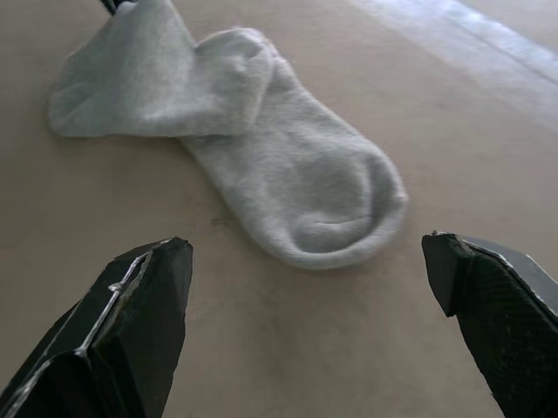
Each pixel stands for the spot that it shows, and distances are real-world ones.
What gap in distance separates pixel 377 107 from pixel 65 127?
0.177 meters

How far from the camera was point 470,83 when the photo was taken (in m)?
0.186

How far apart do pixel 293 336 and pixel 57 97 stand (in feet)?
0.655

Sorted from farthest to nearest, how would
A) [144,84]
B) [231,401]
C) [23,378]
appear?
[144,84] > [231,401] > [23,378]

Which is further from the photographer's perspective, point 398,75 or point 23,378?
point 398,75

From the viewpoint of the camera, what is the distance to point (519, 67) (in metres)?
0.188

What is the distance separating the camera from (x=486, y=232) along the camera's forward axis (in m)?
0.144

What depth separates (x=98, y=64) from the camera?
213mm

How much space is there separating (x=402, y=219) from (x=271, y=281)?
6.4 centimetres

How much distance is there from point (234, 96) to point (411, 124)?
9.7cm

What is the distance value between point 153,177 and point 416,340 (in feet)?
0.462

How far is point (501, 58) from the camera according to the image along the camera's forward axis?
0.632 ft

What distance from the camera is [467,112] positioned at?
0.176 metres

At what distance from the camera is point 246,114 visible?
186mm

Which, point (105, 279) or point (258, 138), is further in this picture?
point (258, 138)

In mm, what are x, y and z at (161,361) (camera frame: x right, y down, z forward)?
(-25, 32, 71)

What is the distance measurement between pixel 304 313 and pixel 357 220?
4.7cm

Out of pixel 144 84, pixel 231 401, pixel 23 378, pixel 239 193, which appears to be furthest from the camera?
pixel 144 84

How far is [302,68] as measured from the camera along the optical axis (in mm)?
200

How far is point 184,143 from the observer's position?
0.182 meters

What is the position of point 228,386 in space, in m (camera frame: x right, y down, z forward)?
(-0.018, 0.065, 0.123)

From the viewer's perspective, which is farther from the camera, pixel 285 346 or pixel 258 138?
pixel 258 138

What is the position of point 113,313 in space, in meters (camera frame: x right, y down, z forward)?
(-0.030, 0.019, 0.061)
